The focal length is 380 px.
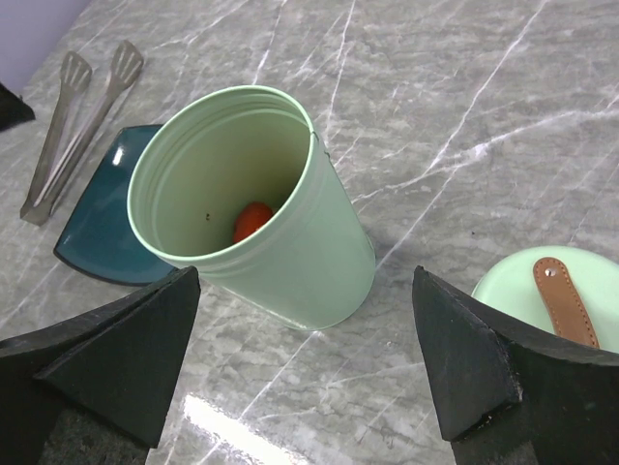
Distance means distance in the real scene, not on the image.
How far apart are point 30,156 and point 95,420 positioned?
1.990 feet

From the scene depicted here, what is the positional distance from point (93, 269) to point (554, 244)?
16.17 inches

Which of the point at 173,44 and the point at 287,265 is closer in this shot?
the point at 287,265

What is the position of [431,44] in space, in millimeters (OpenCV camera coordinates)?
(118, -190, 386)

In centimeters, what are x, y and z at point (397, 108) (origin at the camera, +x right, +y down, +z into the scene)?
(7.7, -11.8, 36.6)

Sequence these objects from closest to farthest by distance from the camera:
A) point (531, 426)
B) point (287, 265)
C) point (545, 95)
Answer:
point (531, 426) → point (287, 265) → point (545, 95)

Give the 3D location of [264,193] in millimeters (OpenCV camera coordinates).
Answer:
(-40, -28, 290)

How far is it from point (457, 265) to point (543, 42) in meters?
0.230

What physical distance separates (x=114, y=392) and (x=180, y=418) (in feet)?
0.826

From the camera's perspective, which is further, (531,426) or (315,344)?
(315,344)

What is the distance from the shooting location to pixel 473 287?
0.276 m

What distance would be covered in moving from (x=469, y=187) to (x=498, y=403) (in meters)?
0.258

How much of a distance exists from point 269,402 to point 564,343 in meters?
0.252

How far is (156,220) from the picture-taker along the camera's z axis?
0.712 feet

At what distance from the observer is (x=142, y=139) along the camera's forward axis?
0.439 metres

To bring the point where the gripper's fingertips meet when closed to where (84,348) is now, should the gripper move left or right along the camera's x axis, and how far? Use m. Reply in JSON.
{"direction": "left", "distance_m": 0.043}

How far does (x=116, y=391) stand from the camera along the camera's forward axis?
0.297ft

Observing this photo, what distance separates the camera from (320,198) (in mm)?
187

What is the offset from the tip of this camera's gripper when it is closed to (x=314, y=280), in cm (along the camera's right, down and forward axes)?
(0.4, 1.1, 7.7)

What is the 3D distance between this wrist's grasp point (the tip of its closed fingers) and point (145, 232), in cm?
9.9

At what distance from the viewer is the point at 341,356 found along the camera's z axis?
0.935 ft

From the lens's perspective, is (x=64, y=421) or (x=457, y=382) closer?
(x=64, y=421)

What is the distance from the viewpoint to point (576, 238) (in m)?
0.267

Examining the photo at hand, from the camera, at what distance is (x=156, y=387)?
0.111m

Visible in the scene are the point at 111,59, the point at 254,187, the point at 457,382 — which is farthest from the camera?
the point at 111,59

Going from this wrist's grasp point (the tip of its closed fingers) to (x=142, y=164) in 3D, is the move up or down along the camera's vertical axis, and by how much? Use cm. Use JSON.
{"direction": "up", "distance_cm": 5.5}

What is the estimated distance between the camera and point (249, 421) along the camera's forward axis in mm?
287
